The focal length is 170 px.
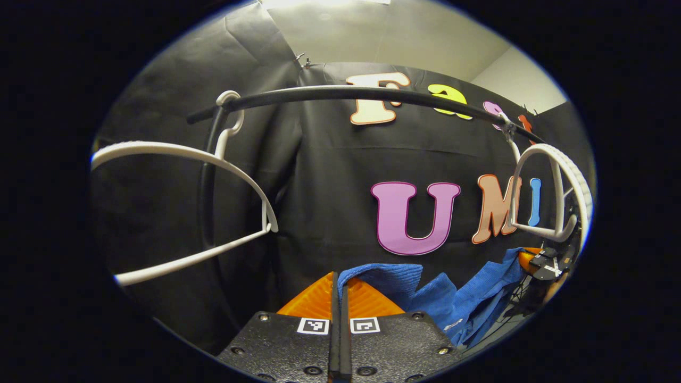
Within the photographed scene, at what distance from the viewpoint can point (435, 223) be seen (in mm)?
496

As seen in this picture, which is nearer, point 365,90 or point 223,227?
point 365,90

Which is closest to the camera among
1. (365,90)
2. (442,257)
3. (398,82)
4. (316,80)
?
(365,90)

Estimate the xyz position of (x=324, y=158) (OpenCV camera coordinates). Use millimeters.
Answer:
(-51, -141, 578)

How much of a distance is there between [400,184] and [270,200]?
1.343 feet

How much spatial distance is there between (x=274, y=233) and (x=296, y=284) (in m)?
0.214

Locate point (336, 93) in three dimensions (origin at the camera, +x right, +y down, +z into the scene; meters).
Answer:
(-0.003, -0.110, 0.138)

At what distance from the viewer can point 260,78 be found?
356mm

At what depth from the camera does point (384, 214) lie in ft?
1.731

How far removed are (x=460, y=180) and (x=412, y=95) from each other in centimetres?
51.0

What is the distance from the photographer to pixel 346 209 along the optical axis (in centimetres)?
54.7

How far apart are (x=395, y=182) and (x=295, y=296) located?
0.567 meters

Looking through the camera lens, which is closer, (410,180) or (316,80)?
(410,180)

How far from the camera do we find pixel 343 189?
558 mm

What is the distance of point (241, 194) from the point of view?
0.975 ft

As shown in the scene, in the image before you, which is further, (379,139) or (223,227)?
(379,139)

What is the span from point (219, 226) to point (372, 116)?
2.041 feet

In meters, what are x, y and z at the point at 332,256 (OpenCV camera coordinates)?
(-0.022, 0.231, 0.521)

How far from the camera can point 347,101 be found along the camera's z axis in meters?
0.607

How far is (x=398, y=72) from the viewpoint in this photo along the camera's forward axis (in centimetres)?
61.8

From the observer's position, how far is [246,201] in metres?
0.309

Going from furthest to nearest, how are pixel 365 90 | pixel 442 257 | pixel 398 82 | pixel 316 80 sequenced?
pixel 316 80, pixel 398 82, pixel 442 257, pixel 365 90

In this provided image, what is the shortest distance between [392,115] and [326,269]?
670 mm
